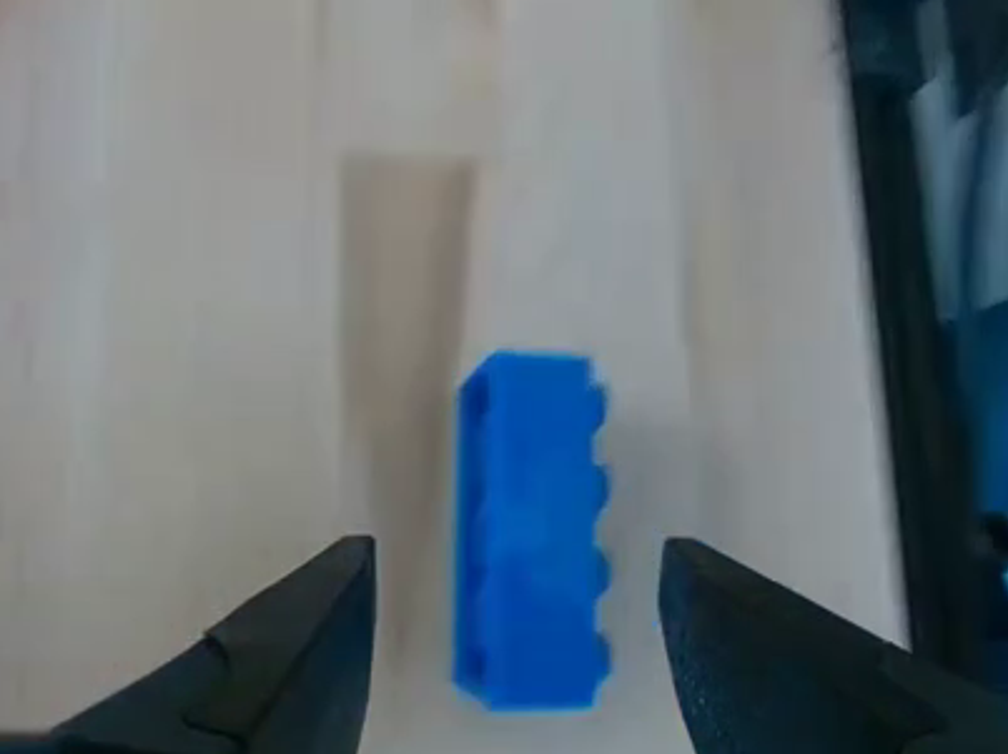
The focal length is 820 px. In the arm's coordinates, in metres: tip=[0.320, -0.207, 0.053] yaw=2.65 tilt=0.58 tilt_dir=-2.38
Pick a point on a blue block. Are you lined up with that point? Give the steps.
Blue block: pixel (530, 532)
Where the gripper would land: (471, 585)
Error right in the picture ≈ 0.010 m
Error up in the picture ≈ 0.010 m
Picture right, in the arm's axes = (cos(yaw), sin(yaw)) = (cos(2.65), sin(2.65)) = (-0.882, 0.472)
Picture up, in the arm's axes = (-sin(yaw), cos(yaw)) = (-0.472, -0.882)
Move = error right · picture right + error up · picture up = 0.010 · (-0.882, 0.472) + 0.010 · (-0.472, -0.882) = (-0.014, -0.004) m
New position = tip + move = (0.320, -0.207) + (-0.014, -0.004) = (0.306, -0.211) m
Length of the move = √((-0.014)² + (-0.004)²) = 0.015 m
Lined up (within 0.02 m)? 0.015 < 0.02, so yes
